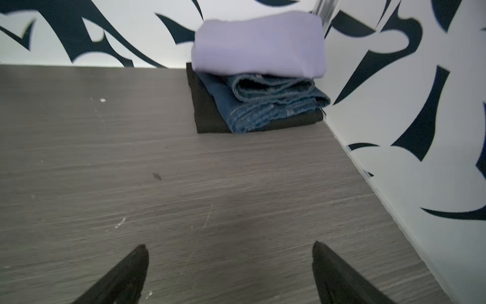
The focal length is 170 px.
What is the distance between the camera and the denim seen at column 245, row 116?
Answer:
238 mm from the camera.
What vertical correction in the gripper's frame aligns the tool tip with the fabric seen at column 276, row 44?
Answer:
The gripper should go 108 mm up.
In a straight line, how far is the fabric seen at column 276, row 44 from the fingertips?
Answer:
That's about 262 mm.
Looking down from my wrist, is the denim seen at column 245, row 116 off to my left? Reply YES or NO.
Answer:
NO
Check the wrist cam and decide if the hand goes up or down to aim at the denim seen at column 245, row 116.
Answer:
Nudge it up.
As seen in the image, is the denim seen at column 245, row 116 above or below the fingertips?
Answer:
The denim seen at column 245, row 116 appears above the fingertips in the image.
